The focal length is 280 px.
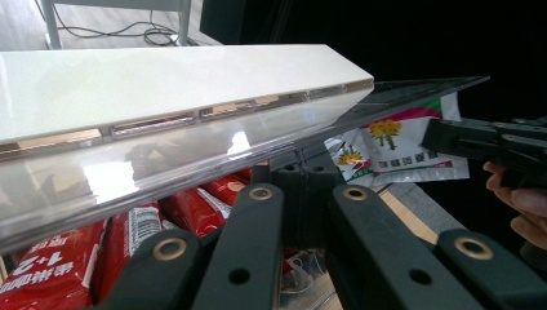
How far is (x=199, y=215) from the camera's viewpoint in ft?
0.367

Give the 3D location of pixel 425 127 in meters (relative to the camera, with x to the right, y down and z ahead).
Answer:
(0.111, -0.021, 0.205)

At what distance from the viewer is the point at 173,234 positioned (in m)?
0.064

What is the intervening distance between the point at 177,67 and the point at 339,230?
0.143m

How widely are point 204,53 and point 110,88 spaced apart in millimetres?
73

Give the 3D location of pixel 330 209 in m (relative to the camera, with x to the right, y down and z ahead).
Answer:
(0.016, 0.015, 0.078)

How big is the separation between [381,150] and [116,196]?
0.198 meters

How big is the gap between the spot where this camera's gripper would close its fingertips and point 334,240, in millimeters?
43

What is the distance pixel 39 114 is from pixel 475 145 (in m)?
0.247

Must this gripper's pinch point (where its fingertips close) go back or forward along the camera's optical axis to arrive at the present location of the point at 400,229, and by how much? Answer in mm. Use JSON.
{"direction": "back", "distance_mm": 45}

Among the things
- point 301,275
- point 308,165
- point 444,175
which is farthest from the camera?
point 301,275

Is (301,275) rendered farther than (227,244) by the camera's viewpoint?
Yes

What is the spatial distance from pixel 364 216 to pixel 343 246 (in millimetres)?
11

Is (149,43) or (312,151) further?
(149,43)

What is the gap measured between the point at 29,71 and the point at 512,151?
10.89 inches

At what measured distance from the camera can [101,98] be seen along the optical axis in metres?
0.132

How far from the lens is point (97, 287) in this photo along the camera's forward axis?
0.297 feet

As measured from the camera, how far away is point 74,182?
8.6 cm

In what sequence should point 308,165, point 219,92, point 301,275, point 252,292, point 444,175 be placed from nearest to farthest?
point 252,292, point 308,165, point 219,92, point 444,175, point 301,275

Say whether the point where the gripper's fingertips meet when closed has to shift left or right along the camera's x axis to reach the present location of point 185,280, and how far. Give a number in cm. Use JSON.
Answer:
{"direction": "left", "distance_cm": 2.1}

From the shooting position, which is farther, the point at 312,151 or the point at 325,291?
the point at 325,291

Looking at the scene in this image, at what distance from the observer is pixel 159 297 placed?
48 mm

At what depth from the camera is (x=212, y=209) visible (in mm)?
114

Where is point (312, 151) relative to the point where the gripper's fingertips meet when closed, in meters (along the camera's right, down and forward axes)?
(0.010, 0.003, -0.004)

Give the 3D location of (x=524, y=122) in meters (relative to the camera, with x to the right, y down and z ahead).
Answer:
(0.192, -0.025, 0.213)

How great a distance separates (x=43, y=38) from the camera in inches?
63.17

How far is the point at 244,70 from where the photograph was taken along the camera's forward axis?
193 millimetres
